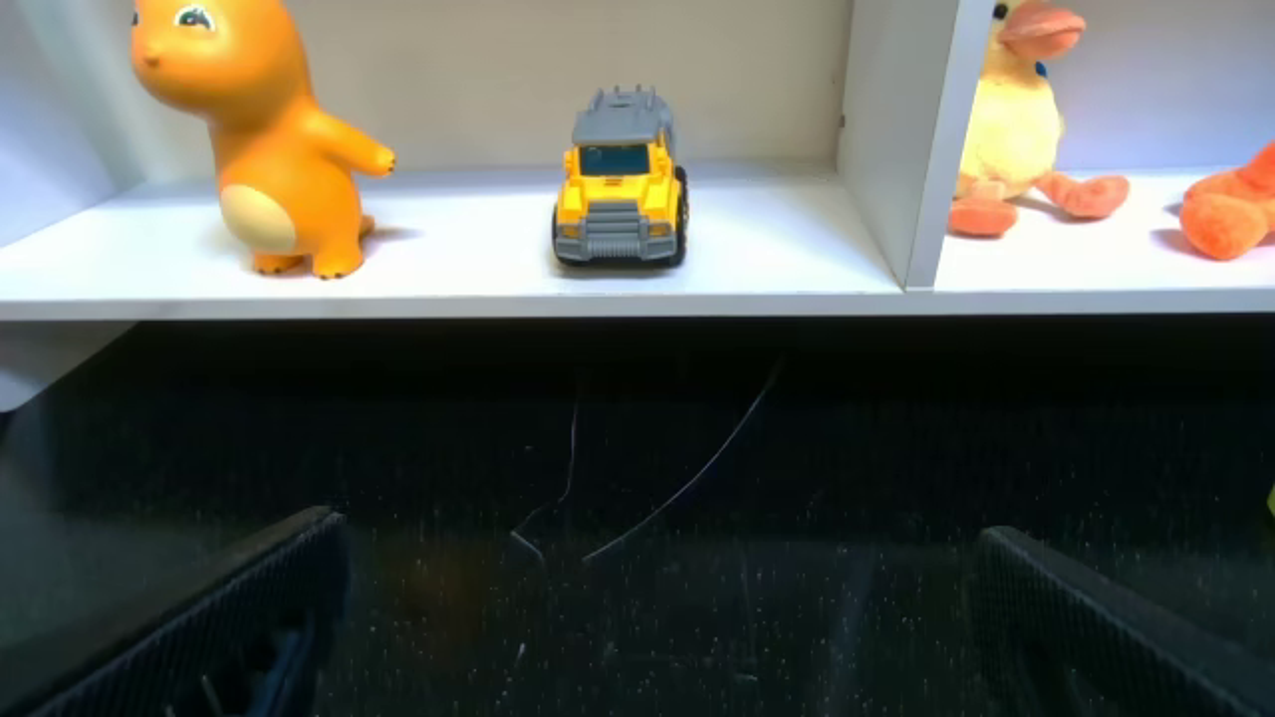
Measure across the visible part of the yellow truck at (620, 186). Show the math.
True size ≈ 8.2 cm
Opposite edges: (620, 90), (620, 261)
Size in pixels = 261 - 90 = 171 px
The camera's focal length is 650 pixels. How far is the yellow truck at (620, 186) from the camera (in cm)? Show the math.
Distance = focal length * true size / size in pixels = 650 * 8.2 / 171 = 31.2 cm
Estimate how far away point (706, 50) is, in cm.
41.9
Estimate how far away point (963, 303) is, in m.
0.284
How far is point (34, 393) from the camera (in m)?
0.431
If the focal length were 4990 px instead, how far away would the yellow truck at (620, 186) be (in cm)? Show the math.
Distance = focal length * true size / size in pixels = 4990 * 8.2 / 171 = 239.3 cm
